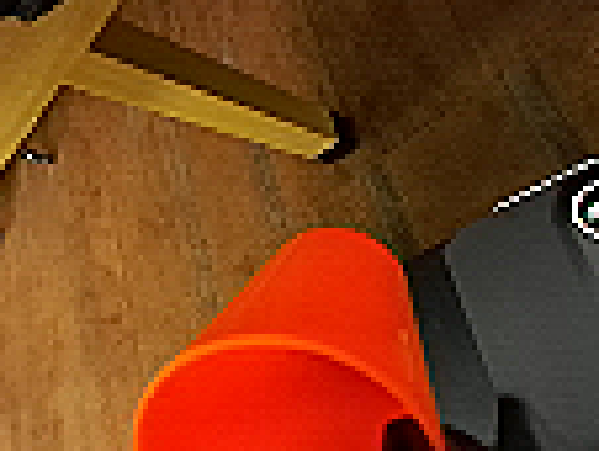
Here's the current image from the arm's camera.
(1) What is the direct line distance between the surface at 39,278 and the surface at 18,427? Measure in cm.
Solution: About 65.3 centimetres
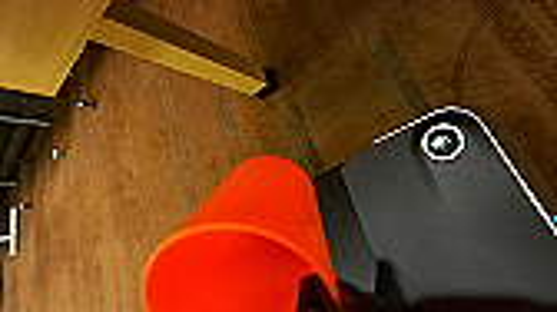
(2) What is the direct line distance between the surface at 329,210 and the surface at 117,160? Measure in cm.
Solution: About 160.4 centimetres
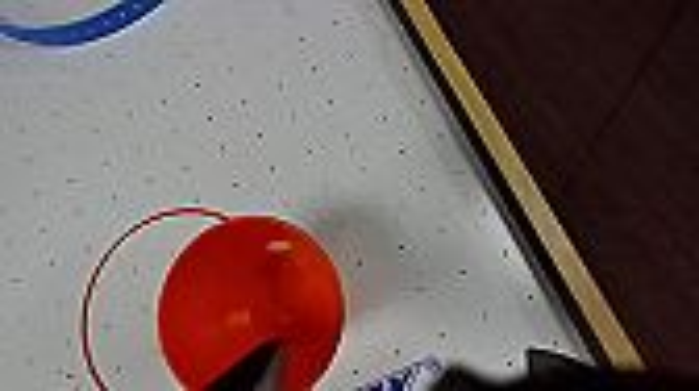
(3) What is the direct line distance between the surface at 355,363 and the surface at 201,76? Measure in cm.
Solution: About 20.9 centimetres
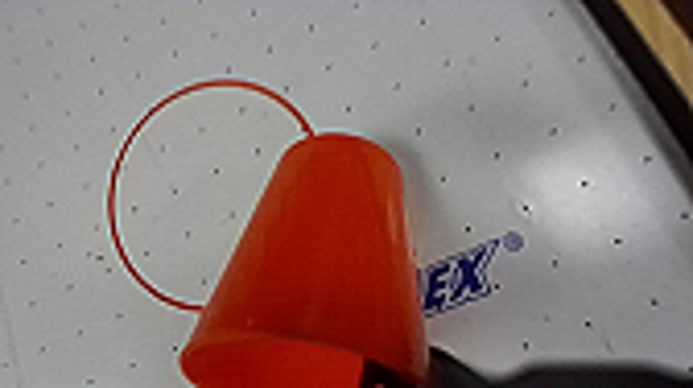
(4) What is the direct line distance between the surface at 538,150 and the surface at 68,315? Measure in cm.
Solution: About 25.6 centimetres
